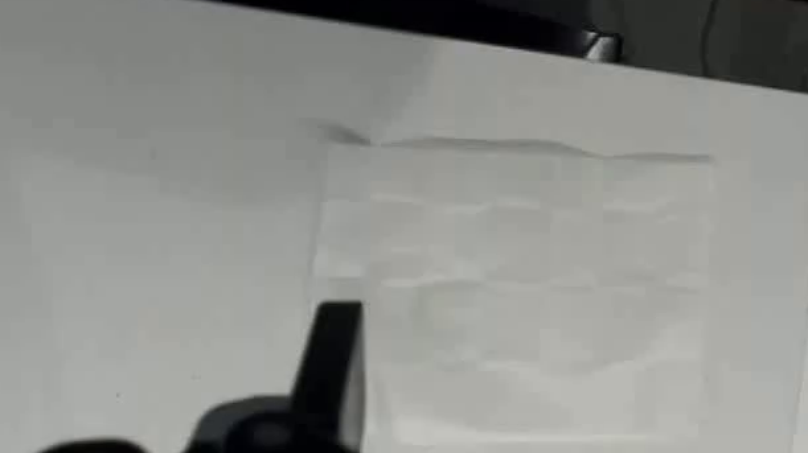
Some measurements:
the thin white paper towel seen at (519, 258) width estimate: 0.173 m
